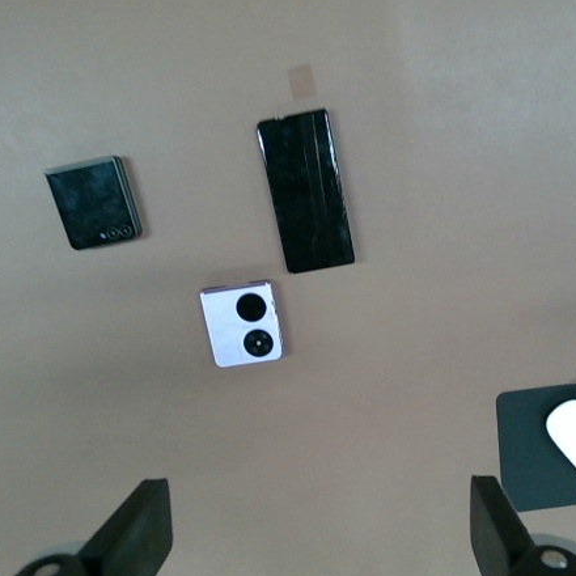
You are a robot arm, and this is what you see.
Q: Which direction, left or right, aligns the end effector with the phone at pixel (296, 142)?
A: Left, that's it.
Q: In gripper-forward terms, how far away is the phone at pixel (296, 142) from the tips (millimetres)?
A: It's 353 mm.
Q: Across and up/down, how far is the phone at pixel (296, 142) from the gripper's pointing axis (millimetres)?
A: Go 48 mm to the left and 183 mm up.
